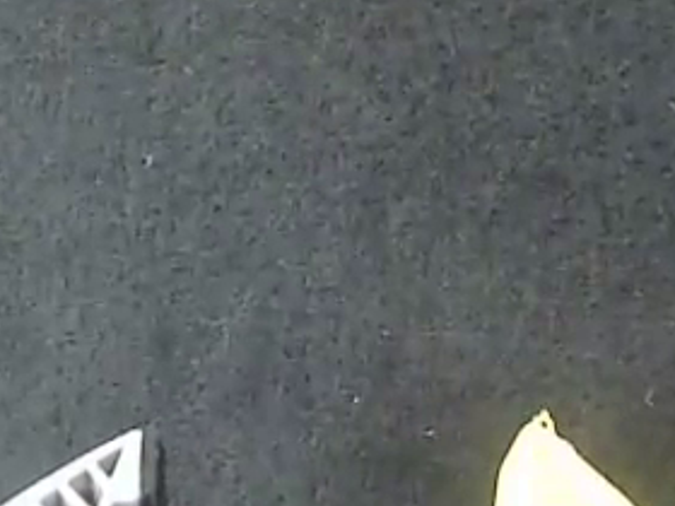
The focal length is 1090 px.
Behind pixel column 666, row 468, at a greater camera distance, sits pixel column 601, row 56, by 1.0 inches.
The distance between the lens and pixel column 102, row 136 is 7.7 inches.
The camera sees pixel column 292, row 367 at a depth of 6.9 inches.
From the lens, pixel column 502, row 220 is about 7.0 inches away.
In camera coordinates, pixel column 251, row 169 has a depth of 7.4 inches.
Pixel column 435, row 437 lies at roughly 6.6 inches from the camera.
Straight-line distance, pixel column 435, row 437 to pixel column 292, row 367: 1.0 inches.
